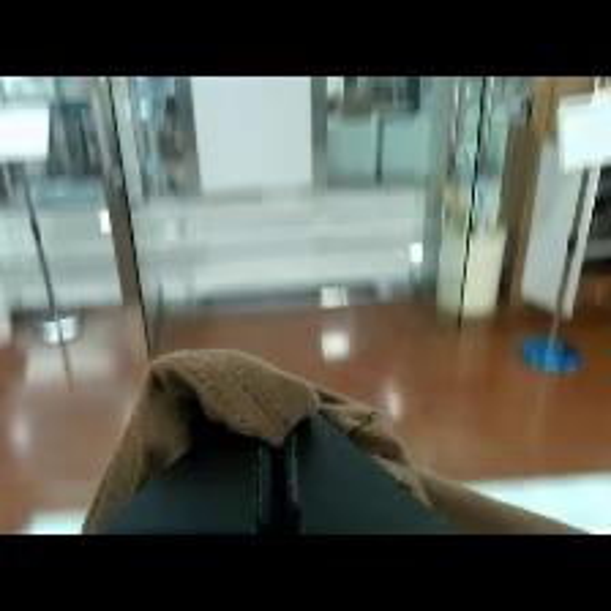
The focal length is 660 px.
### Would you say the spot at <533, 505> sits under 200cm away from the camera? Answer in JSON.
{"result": true}

